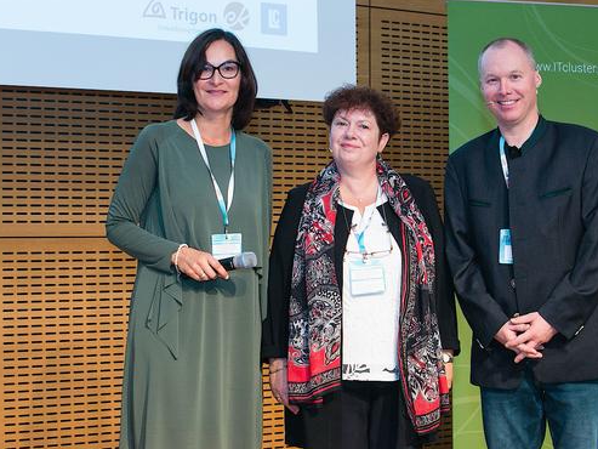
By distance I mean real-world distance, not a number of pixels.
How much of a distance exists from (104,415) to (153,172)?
163 cm

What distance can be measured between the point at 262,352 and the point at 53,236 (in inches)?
61.4

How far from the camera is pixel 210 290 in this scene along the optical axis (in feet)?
6.42

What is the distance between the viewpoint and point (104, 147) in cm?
324

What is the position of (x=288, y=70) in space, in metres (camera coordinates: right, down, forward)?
(-0.05, -0.66, 3.13)

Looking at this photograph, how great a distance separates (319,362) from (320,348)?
0.03 metres

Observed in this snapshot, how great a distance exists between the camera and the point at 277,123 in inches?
138

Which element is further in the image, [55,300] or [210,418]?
[55,300]

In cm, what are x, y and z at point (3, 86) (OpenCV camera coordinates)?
(-123, -57, 307)

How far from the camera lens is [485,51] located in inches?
79.0

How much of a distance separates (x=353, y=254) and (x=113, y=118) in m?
1.79

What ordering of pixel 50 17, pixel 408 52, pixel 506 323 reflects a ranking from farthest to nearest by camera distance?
pixel 408 52
pixel 50 17
pixel 506 323

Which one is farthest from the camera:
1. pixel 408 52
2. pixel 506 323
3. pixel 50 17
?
pixel 408 52

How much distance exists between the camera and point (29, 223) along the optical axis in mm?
3119

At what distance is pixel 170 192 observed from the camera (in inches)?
77.5

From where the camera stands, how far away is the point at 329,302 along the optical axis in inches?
70.2

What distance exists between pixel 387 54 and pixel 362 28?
7.2 inches

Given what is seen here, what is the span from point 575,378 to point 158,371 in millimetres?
1090

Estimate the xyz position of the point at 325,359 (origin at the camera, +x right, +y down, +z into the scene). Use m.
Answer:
(0.07, 0.33, 1.76)

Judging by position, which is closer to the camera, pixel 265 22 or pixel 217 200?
pixel 217 200

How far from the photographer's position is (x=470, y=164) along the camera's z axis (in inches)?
79.8

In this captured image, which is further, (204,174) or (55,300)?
(55,300)

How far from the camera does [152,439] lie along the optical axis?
1919 millimetres
